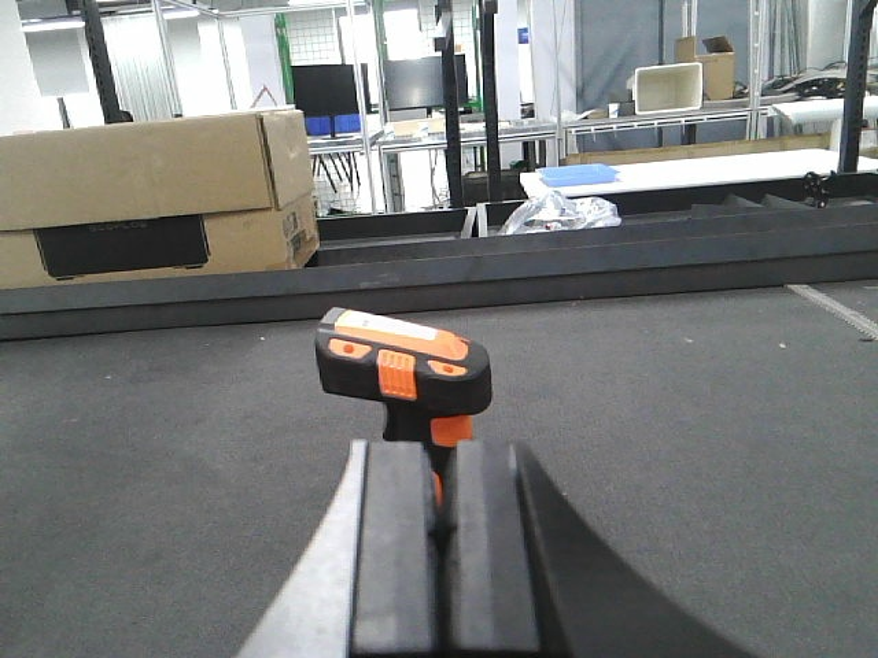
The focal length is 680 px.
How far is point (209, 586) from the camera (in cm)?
48.1
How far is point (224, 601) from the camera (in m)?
0.46
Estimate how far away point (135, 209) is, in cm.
99.6
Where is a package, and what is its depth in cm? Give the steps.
Position in the image: (553, 211)
Edges: (512, 214), (614, 206)
Size in pixels = sqrt((614 - 512)^2 + (214 - 206)^2) = 102 px
Real size: about 26.1 cm
Distance from the camera = focal length * real size / size in pixels = 680 * 26.1 / 102 = 174.0 cm
